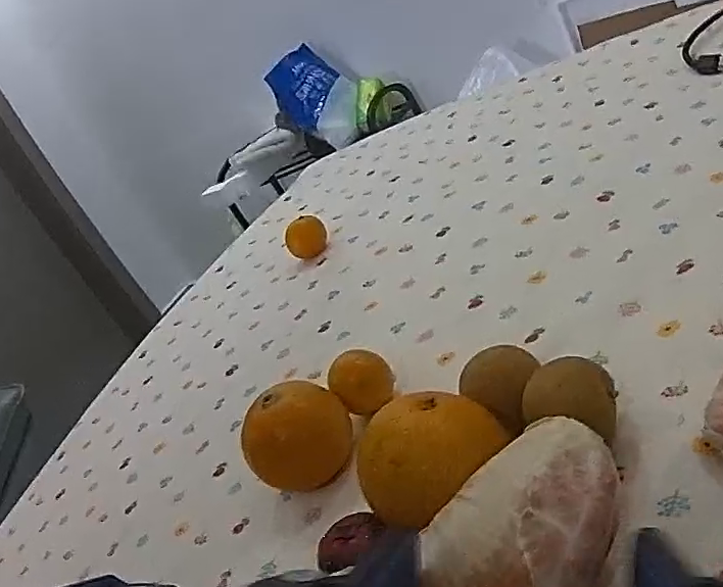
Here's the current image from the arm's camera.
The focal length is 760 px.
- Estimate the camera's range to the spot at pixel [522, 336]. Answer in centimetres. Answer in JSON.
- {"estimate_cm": 25.2}
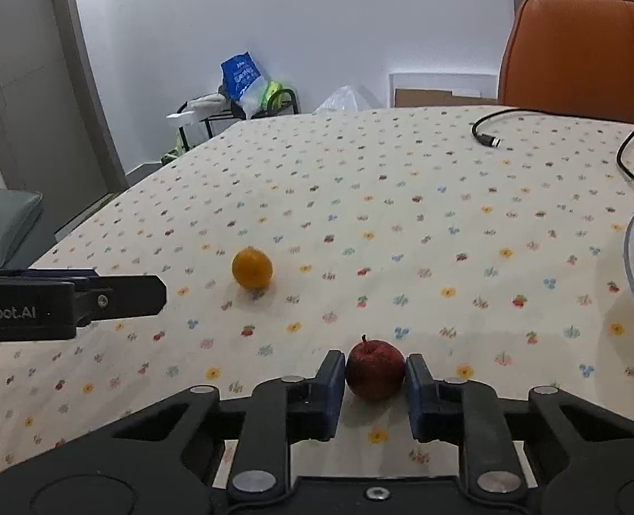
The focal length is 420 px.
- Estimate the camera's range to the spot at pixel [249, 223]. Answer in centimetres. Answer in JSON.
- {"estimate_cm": 30.6}
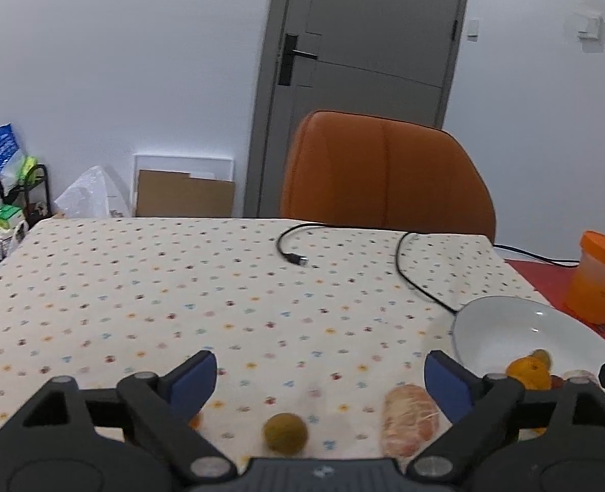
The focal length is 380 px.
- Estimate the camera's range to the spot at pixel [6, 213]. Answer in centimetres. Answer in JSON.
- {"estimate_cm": 119.8}
